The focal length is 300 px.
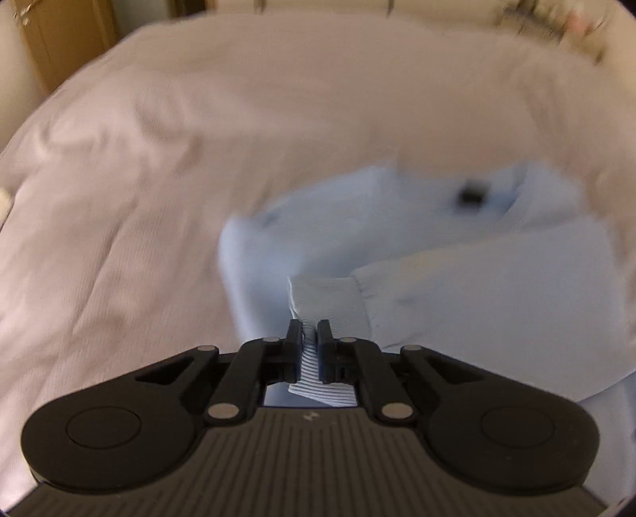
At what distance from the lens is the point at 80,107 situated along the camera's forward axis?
33.9 cm

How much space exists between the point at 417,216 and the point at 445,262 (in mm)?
59

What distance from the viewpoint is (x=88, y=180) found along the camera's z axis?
287 mm

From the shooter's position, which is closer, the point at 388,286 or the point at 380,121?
the point at 388,286

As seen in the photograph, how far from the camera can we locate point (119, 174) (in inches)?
11.57

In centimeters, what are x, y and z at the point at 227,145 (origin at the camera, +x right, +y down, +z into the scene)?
(-10.1, -12.9, 32.2)

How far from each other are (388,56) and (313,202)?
426mm

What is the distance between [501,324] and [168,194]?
33.7 cm

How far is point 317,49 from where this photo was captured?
0.485m

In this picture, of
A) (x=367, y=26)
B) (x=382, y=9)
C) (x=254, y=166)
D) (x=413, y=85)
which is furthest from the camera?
(x=382, y=9)

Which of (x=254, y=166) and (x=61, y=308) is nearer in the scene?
(x=61, y=308)

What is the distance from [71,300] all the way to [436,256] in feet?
1.107

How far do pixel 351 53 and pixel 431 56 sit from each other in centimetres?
18.3

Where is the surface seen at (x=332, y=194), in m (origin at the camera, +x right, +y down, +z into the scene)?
(0.017, -0.057, 0.272)

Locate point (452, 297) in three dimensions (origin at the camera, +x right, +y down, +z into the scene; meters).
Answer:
(0.109, 0.033, 0.216)

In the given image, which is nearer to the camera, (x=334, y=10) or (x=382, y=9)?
(x=334, y=10)

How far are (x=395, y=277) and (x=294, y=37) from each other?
0.598m

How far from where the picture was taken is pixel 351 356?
101 mm

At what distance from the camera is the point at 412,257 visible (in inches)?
9.43

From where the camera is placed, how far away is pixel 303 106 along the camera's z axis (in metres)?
0.356

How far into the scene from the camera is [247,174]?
29.6 centimetres

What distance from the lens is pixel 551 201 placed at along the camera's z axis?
25.8 cm

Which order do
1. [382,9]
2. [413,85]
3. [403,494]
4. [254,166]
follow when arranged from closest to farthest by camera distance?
[403,494] < [254,166] < [413,85] < [382,9]
